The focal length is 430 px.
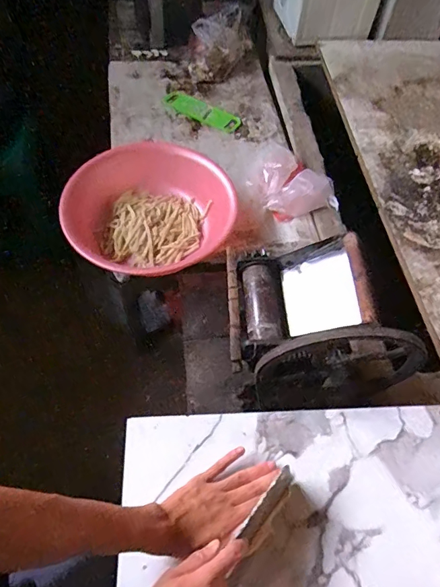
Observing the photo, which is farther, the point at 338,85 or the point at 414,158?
the point at 338,85

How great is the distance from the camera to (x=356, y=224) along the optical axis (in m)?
1.187

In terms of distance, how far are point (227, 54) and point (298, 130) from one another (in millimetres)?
443

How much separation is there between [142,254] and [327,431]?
26.28 inches

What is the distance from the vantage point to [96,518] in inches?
17.60

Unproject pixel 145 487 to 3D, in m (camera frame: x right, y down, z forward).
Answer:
(-0.100, 0.260, 0.586)

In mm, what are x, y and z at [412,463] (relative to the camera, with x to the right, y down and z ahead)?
(274, 242, 620)

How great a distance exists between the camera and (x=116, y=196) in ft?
3.961

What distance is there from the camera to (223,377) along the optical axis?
0.908 meters

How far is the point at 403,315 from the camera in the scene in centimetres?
105.9

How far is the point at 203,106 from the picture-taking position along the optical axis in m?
1.480

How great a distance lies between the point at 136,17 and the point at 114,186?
871 mm

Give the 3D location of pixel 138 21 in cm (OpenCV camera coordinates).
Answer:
(-30.7, -103.0, 164.7)

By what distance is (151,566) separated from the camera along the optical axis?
53.6cm

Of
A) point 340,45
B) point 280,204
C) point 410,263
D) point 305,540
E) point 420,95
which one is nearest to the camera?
point 305,540

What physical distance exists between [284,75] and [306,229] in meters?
0.755

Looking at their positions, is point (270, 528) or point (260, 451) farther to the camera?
point (260, 451)

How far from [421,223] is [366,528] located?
86.5cm

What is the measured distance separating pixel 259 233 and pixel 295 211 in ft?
0.410

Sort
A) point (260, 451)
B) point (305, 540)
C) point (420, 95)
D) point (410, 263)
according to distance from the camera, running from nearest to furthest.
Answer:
point (305, 540), point (260, 451), point (410, 263), point (420, 95)

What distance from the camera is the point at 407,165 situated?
4.314ft

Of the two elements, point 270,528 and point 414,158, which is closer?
point 270,528

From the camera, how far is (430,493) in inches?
23.56
